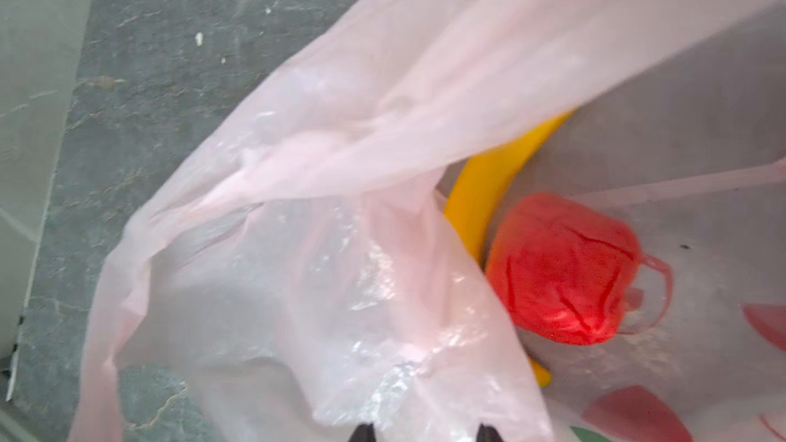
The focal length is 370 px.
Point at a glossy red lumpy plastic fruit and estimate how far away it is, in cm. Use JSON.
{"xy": [564, 255], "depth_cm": 16.1}
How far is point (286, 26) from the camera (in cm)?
28.3
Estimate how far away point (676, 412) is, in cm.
19.6
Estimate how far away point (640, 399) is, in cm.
20.2
